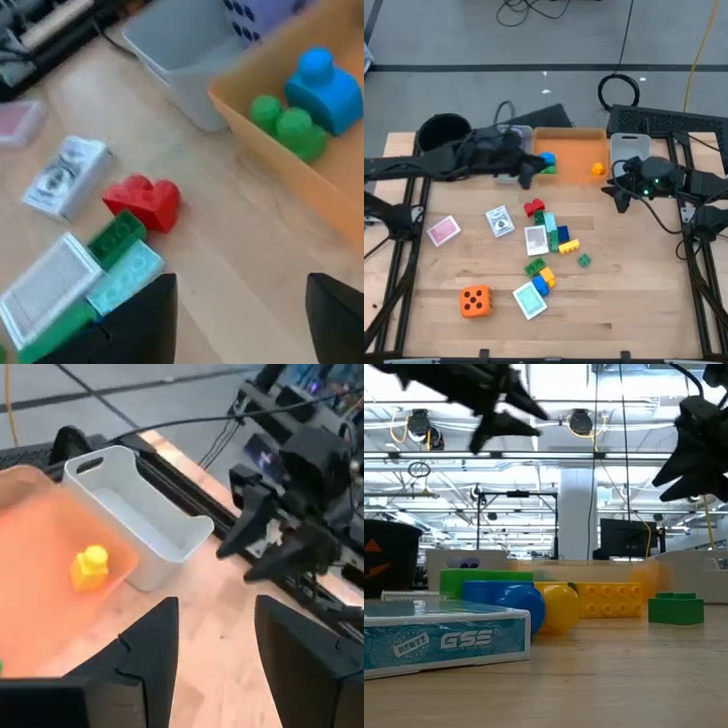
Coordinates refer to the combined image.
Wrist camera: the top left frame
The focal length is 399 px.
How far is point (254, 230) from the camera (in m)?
0.311
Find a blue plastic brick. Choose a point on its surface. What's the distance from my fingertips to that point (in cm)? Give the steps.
Where the fingertips would meet: pixel (242, 288), depth ≈ 10.9 cm
Blue plastic brick: pixel (325, 87), depth ≈ 30.8 cm
Ahead = object depth − fingertip depth = 30.8 − 10.9 = 19.9 cm
Right of the fingertips ≈ 8.4 cm
Down from the fingertips ≈ -12.2 cm
Distance = √(ahead² + right² + down²) = √(19.9² + 8.4² + (-12.2)²) = 24.8 cm
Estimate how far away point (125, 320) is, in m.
0.075
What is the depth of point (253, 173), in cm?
34.2
